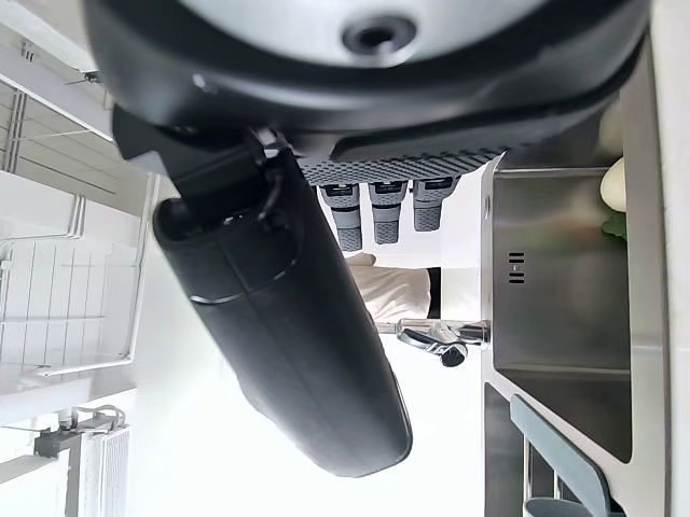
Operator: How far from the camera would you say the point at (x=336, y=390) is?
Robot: The depth is 6.8 centimeters.
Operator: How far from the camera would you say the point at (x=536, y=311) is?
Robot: The depth is 42.4 centimeters.
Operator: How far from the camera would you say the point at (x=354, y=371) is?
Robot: The depth is 6.8 centimeters.
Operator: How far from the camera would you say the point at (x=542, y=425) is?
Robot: The depth is 30.8 centimeters.
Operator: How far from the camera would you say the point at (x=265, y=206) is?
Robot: The depth is 5.4 centimeters.
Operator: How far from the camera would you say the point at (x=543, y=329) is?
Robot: The depth is 41.9 centimeters.
